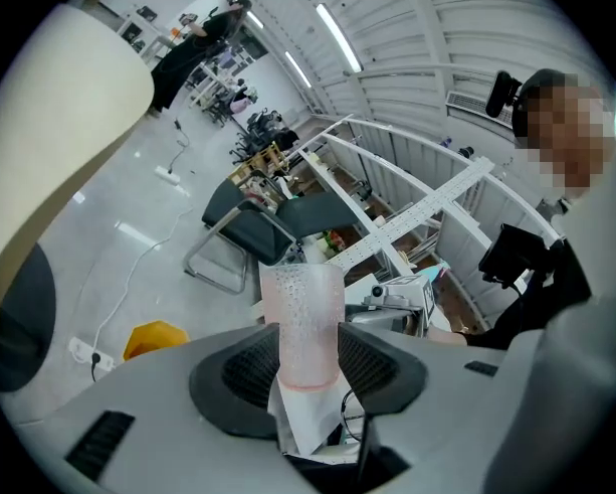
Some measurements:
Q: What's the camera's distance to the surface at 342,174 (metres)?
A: Around 2.31 m
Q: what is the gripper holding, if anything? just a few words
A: a translucent pinkish cylinder
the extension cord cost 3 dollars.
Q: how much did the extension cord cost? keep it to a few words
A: 3 dollars
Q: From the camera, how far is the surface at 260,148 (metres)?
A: Around 2.38 m
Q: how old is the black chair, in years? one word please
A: unknown
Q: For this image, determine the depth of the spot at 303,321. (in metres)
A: Around 0.10 m
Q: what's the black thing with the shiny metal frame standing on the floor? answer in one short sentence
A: it's a chair.
